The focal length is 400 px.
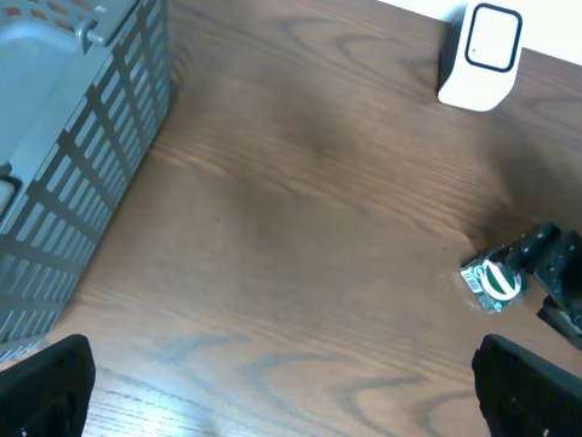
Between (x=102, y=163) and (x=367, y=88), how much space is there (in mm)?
390

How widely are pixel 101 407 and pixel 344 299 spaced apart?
30.0 cm

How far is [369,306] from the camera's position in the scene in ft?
1.619

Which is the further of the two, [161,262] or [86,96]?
[161,262]

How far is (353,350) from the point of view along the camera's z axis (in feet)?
1.563

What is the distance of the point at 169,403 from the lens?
429mm

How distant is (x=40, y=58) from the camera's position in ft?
1.633

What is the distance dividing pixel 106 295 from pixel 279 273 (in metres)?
0.203

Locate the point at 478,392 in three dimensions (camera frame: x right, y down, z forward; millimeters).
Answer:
(44, 41, 94)

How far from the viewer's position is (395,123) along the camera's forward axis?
0.569 m

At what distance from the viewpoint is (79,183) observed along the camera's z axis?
0.312 metres

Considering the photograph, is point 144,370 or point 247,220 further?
point 247,220

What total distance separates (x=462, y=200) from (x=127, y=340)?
1.532ft

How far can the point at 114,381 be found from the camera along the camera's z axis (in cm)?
42.5

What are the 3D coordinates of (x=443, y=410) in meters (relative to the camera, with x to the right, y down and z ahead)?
(0.182, 0.231, 0.475)

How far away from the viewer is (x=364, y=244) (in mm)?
513

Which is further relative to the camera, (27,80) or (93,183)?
(27,80)
